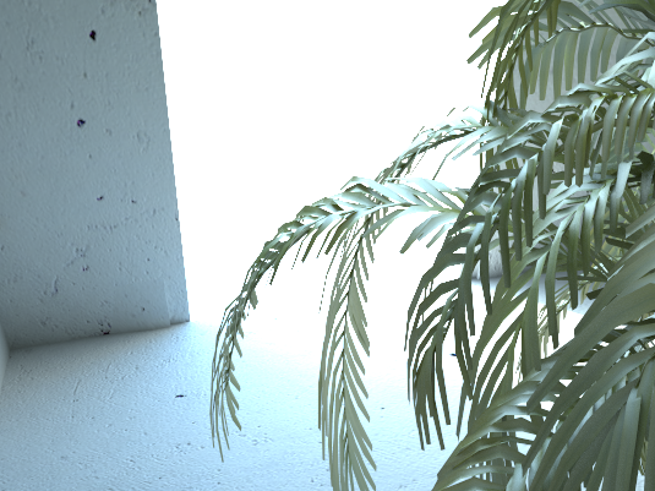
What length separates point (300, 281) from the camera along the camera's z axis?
107 inches

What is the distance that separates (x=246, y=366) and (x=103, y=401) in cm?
30

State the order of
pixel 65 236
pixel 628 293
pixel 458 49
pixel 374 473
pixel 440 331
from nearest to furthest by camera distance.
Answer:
pixel 628 293
pixel 440 331
pixel 374 473
pixel 65 236
pixel 458 49

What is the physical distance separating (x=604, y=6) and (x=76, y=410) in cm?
140

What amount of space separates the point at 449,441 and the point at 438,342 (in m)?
0.99

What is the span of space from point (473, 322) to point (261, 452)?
41.8 inches

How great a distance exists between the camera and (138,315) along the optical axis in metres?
2.50

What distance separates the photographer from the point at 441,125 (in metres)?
1.27

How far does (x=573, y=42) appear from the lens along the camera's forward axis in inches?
53.8

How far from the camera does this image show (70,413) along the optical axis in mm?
2117

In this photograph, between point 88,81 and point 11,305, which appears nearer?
point 88,81

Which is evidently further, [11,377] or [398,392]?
[11,377]

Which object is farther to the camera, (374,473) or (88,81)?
(88,81)

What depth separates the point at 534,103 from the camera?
223 centimetres

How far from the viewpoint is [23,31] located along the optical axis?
1.81 meters

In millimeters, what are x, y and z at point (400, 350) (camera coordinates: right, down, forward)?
(154, 221, 2271)

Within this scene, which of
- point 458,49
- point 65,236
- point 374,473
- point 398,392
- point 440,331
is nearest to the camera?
point 440,331

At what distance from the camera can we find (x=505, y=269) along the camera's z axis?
88 cm

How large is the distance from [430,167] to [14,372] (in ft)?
3.75

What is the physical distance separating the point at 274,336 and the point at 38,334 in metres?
0.55

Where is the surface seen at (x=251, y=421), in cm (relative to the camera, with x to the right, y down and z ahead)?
(-14, 33, 200)

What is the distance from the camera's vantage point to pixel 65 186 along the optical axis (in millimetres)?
2125

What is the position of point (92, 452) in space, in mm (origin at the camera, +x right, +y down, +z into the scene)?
(-423, 372, 1940)
